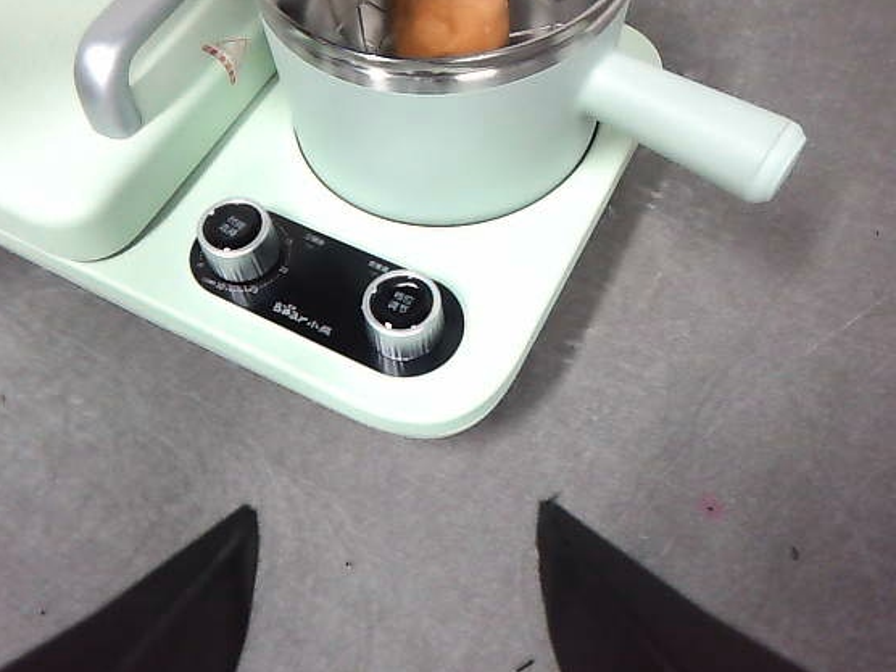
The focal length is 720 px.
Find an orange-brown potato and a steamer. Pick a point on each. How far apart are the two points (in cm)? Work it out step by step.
Orange-brown potato: pixel (447, 10), depth ≈ 29.2 cm
Steamer: pixel (447, 129), depth ≈ 28.1 cm
Gap across the image ≈ 5.1 cm
Depth gap = 29.2 − 28.1 = 1.1 cm
Total distance = √(gap across the image² + depth gap²) = √(5.1² + 1.1²) = 5.2 cm
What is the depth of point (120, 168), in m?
0.326
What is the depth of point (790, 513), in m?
0.320
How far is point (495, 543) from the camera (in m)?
0.324
